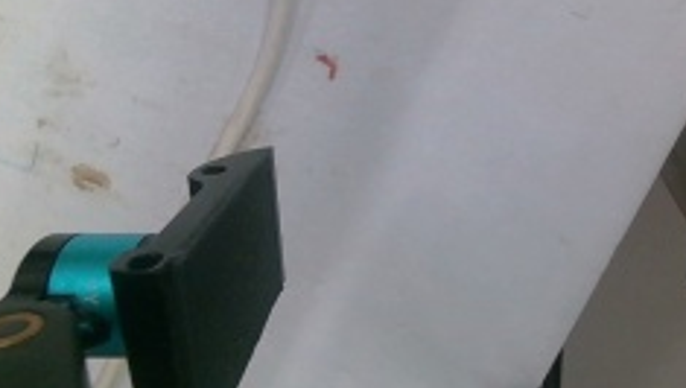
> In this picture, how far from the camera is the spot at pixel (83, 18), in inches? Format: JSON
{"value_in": 10.4}
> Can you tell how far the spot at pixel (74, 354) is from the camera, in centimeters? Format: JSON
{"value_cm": 6.9}
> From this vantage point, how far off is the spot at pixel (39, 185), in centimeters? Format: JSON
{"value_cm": 29.0}
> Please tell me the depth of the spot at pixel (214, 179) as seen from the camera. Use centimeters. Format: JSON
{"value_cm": 10.3}
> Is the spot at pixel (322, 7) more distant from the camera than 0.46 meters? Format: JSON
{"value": false}
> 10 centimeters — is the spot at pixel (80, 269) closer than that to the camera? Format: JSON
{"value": true}
